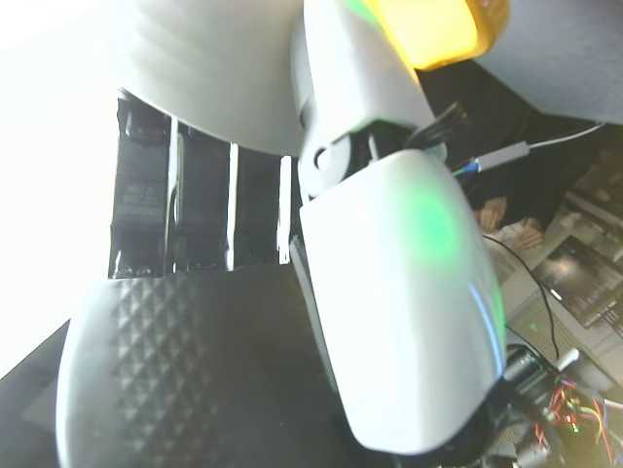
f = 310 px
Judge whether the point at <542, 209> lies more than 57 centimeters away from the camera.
Yes.
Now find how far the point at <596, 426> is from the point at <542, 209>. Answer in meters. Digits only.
0.975
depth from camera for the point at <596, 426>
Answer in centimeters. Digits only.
36.4
